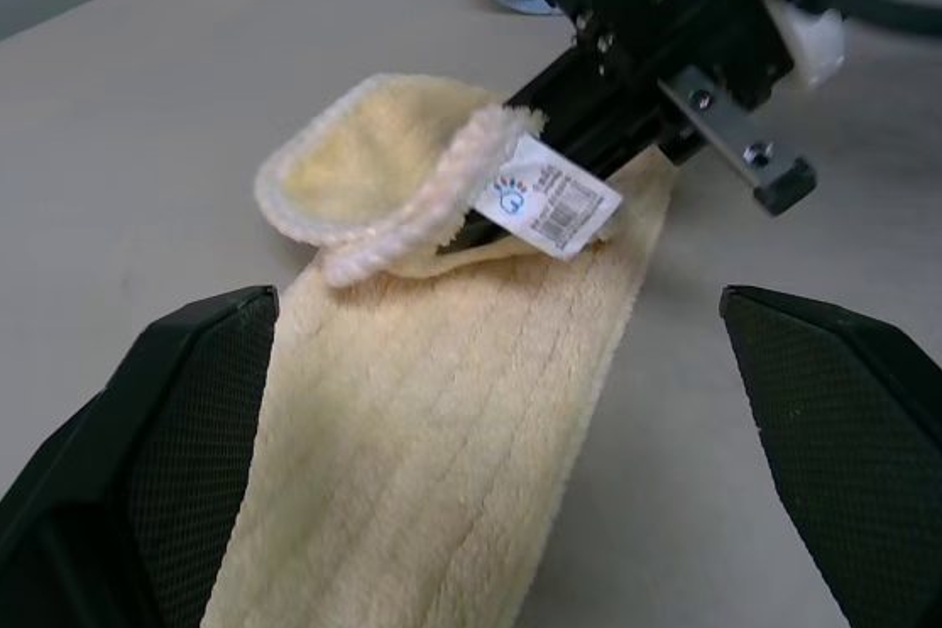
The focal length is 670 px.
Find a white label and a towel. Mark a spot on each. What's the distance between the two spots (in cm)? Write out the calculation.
White label: at (543, 197), depth ≈ 19.2 cm
Towel: at (432, 395), depth ≈ 19.6 cm
Difference across the image ≈ 6.6 cm
Depth difference = 19.6 − 19.2 = 0.4 cm
Total distance = √(difference across the image² + depth difference²) = √(6.6² + 0.4²) = 6.6 cm
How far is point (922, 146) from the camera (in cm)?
25.3
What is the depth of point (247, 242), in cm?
26.6
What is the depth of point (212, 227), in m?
0.278
